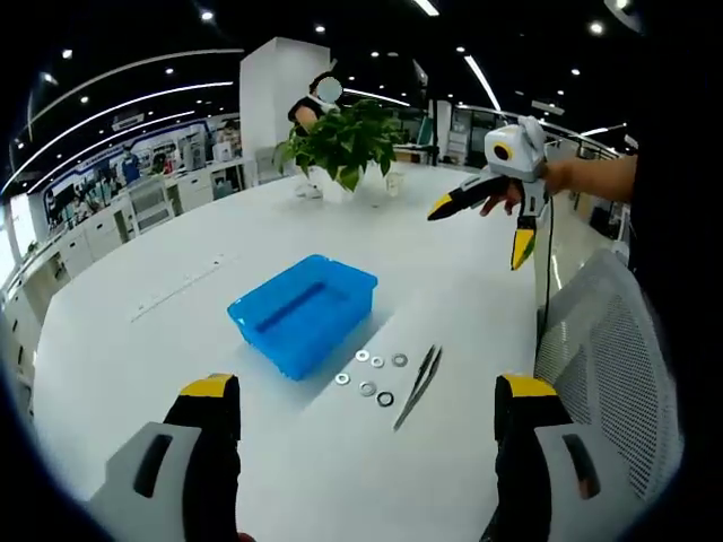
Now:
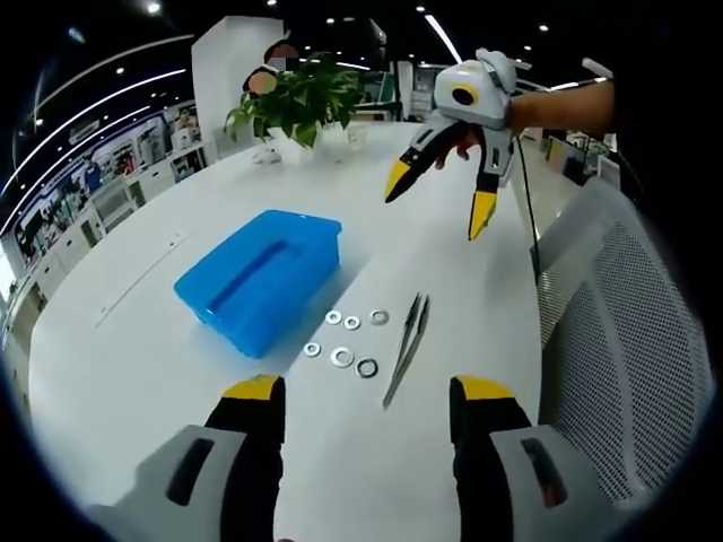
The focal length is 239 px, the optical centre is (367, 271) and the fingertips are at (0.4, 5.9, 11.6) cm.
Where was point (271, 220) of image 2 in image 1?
[317, 264]
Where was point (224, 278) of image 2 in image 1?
[271, 307]
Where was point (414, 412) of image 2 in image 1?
[418, 437]
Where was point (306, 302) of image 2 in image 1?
[341, 340]
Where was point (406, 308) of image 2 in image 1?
[422, 356]
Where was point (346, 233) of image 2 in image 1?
[380, 286]
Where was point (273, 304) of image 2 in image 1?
[318, 340]
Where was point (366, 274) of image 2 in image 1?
[393, 323]
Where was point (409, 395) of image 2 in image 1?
[417, 423]
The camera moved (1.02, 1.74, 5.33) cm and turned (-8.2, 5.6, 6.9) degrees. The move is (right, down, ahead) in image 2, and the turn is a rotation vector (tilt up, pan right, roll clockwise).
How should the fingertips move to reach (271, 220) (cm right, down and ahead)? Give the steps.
Match in image 1: (317, 264)
Lens distortion: too large to triangulate
Estimated depth ≈ 29.7 cm
Right of the camera ≈ -12.8 cm
Down from the camera ≈ -6.8 cm
Offset = (right, down, depth) − fingertips = (-12.8, -6.8, 29.7) − (0.4, 5.9, 11.6) = (-13.2, -12.7, 18.1) cm
Would closing now pinch that exact spot? no
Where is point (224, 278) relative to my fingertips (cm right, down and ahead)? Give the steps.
Match in image 1: (271, 307)
Lens distortion: too large to triangulate
Estimated depth ≈ 24.9 cm
Right of the camera ≈ -17.1 cm
Down from the camera ≈ 0.9 cm
Offset = (right, down, depth) − fingertips = (-17.1, 0.9, 24.9) − (0.4, 5.9, 11.6) = (-17.5, -5.0, 13.3) cm
Would closing now pinch that exact spot? no
